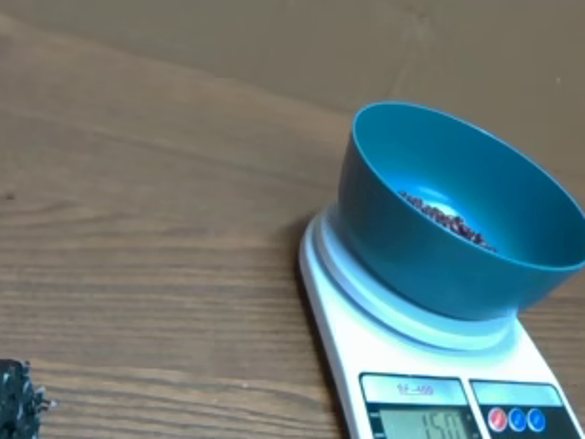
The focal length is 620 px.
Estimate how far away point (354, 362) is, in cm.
32.5
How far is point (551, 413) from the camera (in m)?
0.359
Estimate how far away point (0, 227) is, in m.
0.331
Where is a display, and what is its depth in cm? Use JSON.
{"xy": [415, 426], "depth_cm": 30.9}
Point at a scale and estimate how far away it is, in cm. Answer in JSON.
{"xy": [464, 430], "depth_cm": 32.2}
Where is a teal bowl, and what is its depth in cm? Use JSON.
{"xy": [426, 156], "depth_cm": 46.2}
